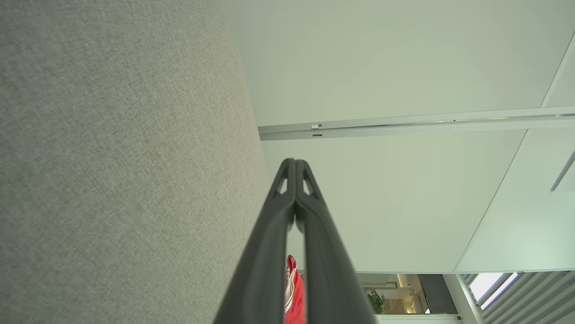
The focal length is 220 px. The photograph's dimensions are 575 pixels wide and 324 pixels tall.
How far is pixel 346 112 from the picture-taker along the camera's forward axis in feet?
2.41

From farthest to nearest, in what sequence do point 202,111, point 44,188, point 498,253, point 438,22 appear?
point 498,253, point 438,22, point 202,111, point 44,188

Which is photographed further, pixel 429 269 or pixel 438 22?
pixel 429 269

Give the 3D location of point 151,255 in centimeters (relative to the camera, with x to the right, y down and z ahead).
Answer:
(-10.3, 7.4, 16.2)

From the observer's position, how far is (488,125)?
2.263 feet

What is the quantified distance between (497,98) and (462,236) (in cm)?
62.8

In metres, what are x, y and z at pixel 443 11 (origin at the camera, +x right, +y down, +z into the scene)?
(0.413, -0.385, 0.565)

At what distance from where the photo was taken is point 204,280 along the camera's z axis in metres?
0.23

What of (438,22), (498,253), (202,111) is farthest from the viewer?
(498,253)

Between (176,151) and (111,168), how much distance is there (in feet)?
0.20

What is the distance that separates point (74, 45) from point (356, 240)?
1168 millimetres

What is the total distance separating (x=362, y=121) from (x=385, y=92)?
0.11 metres

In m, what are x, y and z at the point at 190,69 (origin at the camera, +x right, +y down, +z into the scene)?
(-0.095, -0.085, 0.213)

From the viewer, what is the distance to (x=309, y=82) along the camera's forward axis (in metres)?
0.69

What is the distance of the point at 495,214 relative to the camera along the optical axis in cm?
86.8

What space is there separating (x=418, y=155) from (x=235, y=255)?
0.73 m

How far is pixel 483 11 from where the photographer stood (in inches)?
21.76

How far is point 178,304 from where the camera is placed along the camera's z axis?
0.615 feet

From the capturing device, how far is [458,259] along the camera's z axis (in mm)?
1054

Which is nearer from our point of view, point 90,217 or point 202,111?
point 90,217

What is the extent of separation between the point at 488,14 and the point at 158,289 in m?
0.89

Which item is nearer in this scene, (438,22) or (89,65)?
(89,65)

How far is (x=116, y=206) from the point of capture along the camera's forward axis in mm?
136
